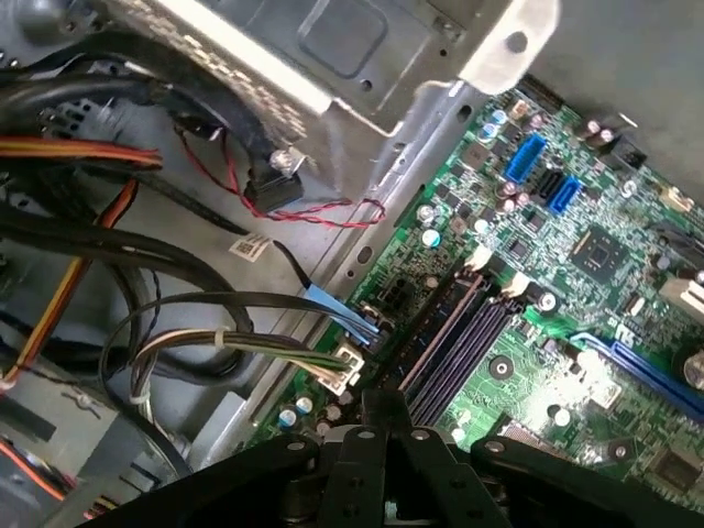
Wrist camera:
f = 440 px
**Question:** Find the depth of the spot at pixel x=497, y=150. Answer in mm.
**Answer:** 202 mm

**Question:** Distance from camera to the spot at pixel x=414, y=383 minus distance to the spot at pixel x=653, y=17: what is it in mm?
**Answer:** 61 mm

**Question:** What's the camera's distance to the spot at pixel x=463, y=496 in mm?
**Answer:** 83 mm

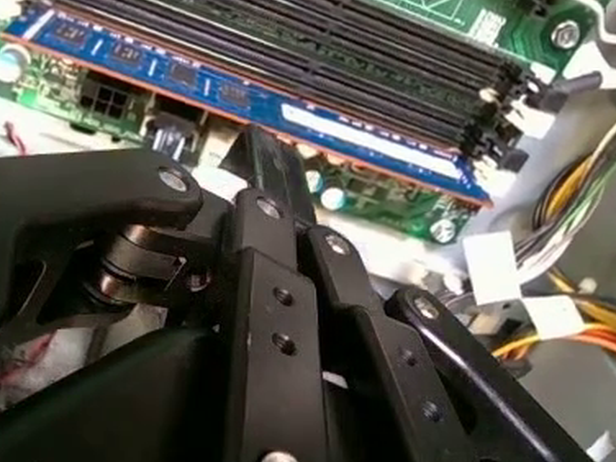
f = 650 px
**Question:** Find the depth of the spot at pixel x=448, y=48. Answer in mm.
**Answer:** 189 mm

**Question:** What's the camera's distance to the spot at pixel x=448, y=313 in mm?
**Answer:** 128 mm

